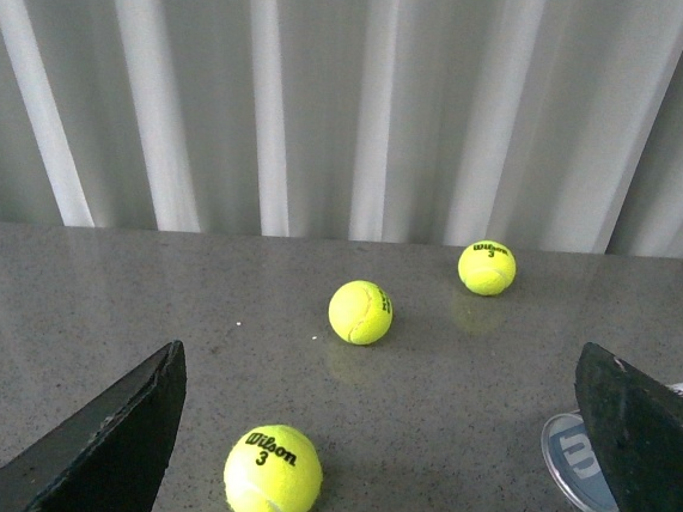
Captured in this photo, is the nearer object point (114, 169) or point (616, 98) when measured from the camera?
point (616, 98)

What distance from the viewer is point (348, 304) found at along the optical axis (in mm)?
491

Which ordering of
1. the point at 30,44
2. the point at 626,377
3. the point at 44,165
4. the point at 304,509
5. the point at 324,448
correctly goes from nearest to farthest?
the point at 626,377 < the point at 304,509 < the point at 324,448 < the point at 30,44 < the point at 44,165

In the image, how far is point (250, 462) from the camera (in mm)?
318

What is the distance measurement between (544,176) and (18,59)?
710 mm

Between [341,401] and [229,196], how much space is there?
1.293 ft

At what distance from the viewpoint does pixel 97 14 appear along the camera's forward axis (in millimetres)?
585

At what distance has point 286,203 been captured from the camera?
689 mm

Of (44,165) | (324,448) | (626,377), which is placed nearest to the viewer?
(626,377)

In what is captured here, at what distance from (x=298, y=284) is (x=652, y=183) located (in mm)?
525

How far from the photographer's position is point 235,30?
0.591 m

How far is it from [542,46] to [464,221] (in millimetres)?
249

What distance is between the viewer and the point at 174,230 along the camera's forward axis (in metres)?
0.725

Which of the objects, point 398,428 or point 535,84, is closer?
point 398,428

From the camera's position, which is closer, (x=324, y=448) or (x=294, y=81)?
(x=324, y=448)

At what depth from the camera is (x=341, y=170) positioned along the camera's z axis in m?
0.684

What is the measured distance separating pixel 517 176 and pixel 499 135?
7.4 centimetres

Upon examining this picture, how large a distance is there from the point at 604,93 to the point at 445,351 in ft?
1.292

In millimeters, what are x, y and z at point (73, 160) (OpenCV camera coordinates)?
(-368, -130, 646)

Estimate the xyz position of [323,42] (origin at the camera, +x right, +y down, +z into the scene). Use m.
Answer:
(-0.022, -0.264, 0.591)

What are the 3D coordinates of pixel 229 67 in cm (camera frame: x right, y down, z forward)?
(-14.6, -24.5, 61.8)

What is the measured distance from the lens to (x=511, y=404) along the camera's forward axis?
455 millimetres

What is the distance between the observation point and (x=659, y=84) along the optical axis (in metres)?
0.588
